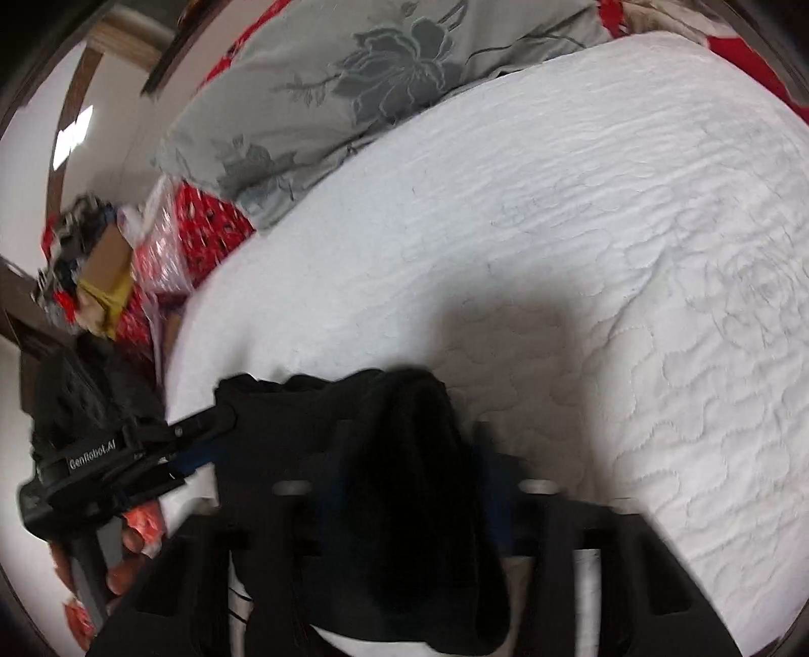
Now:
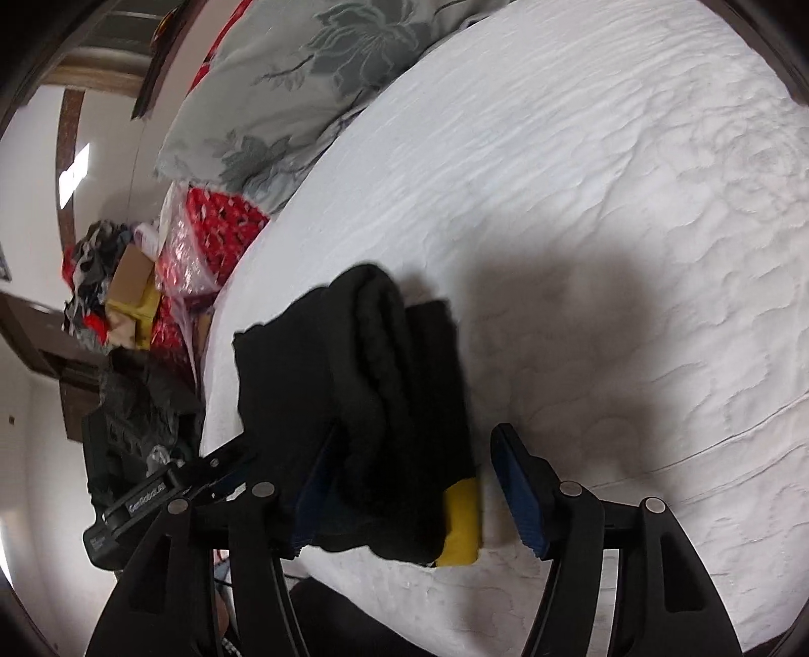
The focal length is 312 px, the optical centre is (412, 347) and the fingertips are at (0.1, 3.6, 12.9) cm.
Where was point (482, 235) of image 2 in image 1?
[497, 322]
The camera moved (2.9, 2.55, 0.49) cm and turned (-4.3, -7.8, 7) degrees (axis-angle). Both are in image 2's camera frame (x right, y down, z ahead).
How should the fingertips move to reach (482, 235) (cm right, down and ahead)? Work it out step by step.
In image 1: (497, 322)
Lens distortion: small
Without the rotation = (497, 322) rotated by (4.3, 7.8, -7) degrees = (540, 283)
Disparity in x = 540 - 482 = 58 px
Pixels from centre = 540 - 412 = 128 px
Depth = (focal length * move right - pixels from centre * move ahead) / disparity = (312 * 2.9 - 128 * 0.49) / 58 = (904.8 - 62.72) / 58 = 842.08 / 58 = 14.5 cm
Right of the camera ~ 3.5 cm
Down from the camera ~ -5.5 cm
Offset = (right, down, depth) - fingertips = (3.5, -5.5, 14.5) - (0.1, 3.6, 12.9) = (3.4, -9.1, 1.6) cm
Is that point where the fingertips would close? no
